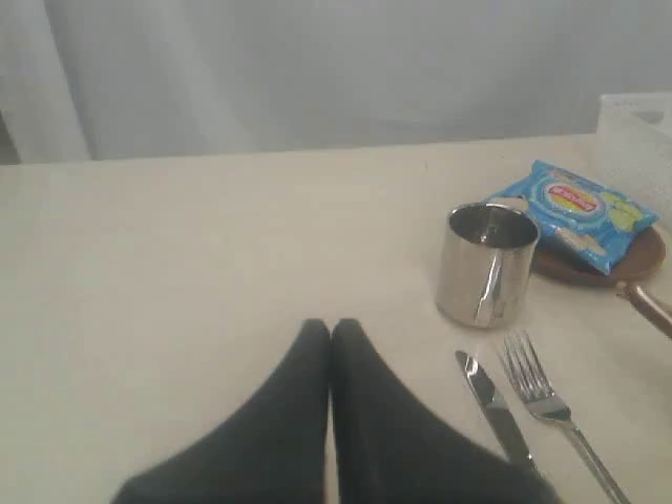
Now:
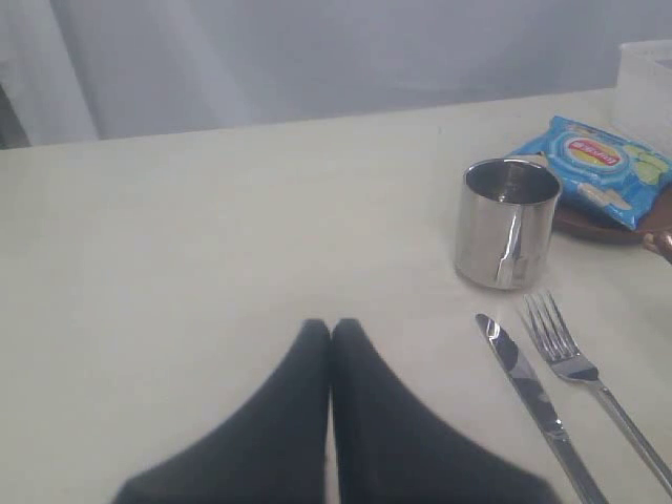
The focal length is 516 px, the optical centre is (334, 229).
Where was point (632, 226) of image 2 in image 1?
[606, 271]
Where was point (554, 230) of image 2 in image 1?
[532, 272]
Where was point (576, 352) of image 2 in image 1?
[551, 392]
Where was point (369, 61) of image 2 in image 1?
[360, 96]
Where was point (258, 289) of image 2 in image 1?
[245, 318]
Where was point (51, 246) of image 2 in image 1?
[40, 266]
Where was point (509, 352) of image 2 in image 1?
[486, 387]
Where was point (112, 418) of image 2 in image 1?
[94, 443]
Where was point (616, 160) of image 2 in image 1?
[593, 206]
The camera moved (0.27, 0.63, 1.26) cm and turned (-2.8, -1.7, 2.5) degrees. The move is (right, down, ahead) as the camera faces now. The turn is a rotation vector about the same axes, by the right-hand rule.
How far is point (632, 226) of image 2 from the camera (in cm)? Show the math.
Same point in image 1: (606, 271)
Lens distortion: small
Without the rotation = (606, 271) rotated by (2.8, 1.7, -2.5) degrees = (626, 234)
Disparity in y = 234 - 226 = 8 px, too small to triangulate
Depth ≈ 41.4 cm
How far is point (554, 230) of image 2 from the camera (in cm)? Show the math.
Same point in image 1: (532, 272)
Lens distortion: small
Without the rotation = (532, 272) rotated by (2.8, 1.7, -2.5) degrees = (550, 238)
Disparity in y = 238 - 230 = 8 px, too small to triangulate
Depth ≈ 45.0 cm
